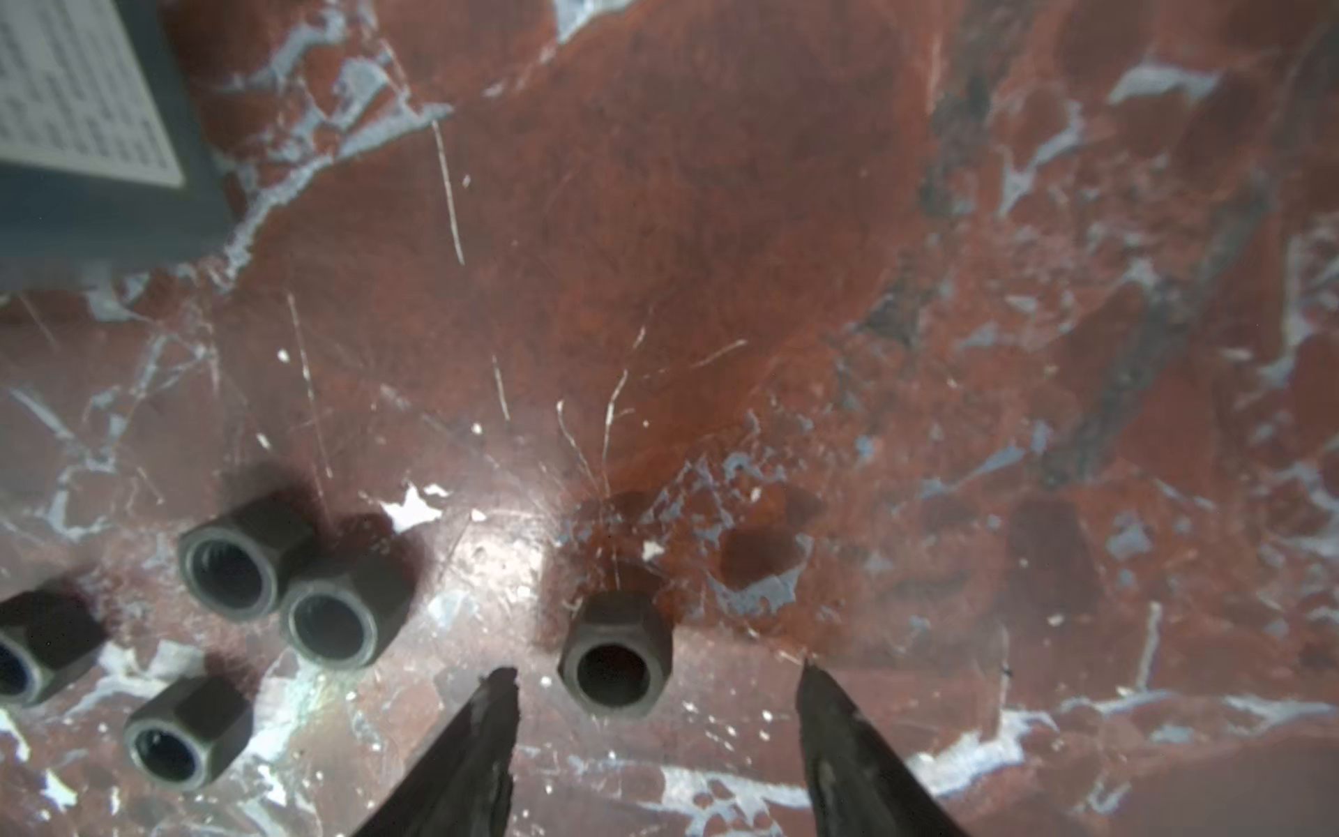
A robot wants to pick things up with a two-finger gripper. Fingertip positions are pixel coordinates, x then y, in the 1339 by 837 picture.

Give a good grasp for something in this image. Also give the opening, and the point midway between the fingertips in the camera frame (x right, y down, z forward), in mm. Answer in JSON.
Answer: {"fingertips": [[130, 652], [278, 780]], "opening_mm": 46, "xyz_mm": [-110, 69, 116]}

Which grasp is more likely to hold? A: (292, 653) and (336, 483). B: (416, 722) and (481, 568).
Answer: A

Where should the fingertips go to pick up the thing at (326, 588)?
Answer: [[285, 695], [335, 421]]

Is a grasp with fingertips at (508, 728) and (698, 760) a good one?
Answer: No

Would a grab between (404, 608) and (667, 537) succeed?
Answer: No

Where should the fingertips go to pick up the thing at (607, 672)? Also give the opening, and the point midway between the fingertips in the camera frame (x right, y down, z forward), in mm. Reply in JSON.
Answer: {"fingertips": [[521, 619], [723, 662]], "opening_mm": 45, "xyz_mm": [-6, 44, 102]}

